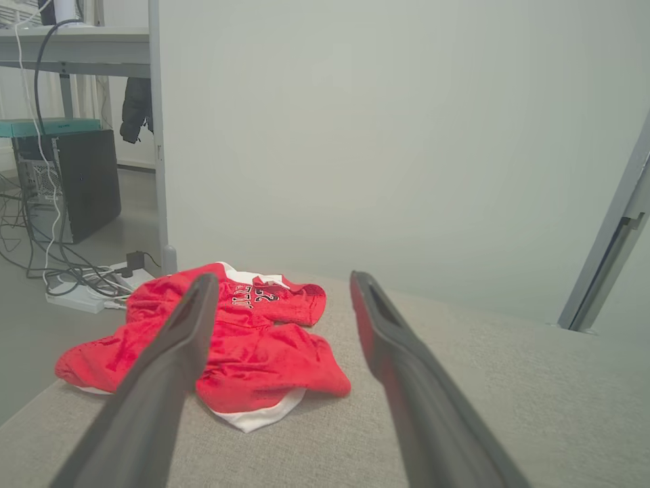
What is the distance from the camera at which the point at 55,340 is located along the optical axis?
936 millimetres

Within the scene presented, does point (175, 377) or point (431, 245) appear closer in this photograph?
point (175, 377)

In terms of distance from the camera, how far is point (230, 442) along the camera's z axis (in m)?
0.235

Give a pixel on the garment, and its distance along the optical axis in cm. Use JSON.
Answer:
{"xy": [243, 346], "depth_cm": 31.3}

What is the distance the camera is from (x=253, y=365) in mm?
273

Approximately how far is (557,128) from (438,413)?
2.470ft

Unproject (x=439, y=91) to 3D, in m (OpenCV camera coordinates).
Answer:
(0.216, -0.289, 0.666)

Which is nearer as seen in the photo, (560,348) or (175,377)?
(175,377)

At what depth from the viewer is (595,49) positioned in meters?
0.603

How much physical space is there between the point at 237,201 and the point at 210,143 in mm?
151

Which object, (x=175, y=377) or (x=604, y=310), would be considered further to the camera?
(x=604, y=310)

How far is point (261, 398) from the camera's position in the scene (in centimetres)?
25.1

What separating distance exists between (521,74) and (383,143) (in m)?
0.262

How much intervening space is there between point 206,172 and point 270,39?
1.065 ft

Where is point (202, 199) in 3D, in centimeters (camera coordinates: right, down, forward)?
(-31.4, -11.4, 83.3)

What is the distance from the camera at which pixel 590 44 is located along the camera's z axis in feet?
1.974

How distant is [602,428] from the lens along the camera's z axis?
29.4cm

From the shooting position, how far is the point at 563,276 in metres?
0.725
